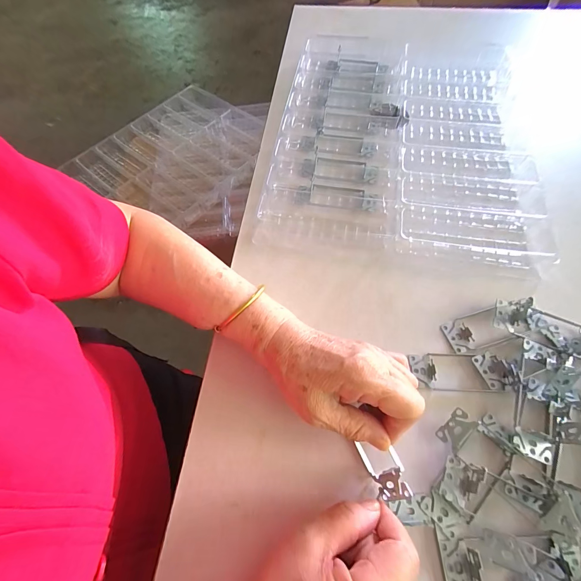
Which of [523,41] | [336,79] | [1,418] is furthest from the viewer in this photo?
[523,41]

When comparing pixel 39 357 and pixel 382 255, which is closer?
pixel 39 357

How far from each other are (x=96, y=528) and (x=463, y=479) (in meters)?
0.279

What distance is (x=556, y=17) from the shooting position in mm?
583

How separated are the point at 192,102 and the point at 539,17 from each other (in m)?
0.773

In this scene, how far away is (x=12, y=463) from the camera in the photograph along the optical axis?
165 millimetres

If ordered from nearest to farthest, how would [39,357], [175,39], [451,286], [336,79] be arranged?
[39,357]
[451,286]
[336,79]
[175,39]

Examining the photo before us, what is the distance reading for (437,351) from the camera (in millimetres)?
318

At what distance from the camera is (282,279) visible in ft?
1.199

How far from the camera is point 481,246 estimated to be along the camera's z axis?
37.2cm

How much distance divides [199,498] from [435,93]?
635 mm

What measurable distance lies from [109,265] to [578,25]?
2.979ft

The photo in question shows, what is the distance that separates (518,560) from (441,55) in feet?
2.828

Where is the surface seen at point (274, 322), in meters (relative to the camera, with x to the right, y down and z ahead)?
(-0.015, 0.028, 0.275)

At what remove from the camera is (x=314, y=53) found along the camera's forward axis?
0.536 meters

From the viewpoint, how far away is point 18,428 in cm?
16.9

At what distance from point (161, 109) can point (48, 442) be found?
0.855 metres

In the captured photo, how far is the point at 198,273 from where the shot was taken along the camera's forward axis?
0.304 m

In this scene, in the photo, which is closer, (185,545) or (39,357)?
(39,357)

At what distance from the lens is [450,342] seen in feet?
1.052

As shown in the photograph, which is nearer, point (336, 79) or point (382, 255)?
point (382, 255)

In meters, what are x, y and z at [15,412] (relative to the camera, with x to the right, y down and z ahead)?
(-0.151, 0.067, 0.170)

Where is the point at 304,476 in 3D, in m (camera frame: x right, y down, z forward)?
(0.012, 0.163, 0.271)
